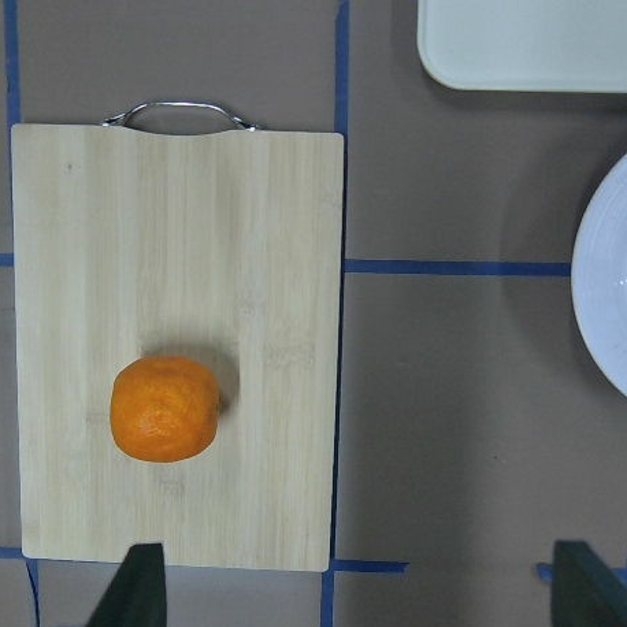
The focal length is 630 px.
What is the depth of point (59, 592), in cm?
51.5
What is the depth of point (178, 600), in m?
0.51
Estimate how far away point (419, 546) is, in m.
0.50
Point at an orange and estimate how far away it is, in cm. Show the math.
Pixel: (164, 396)
Endpoints: (111, 409), (218, 409)
Apparent size = 218 - 111 = 107 px
Actual size ≈ 7.1 cm
Depth = focal length * actual size / apparent size = 630 * 7.1 / 107 = 41.8 cm
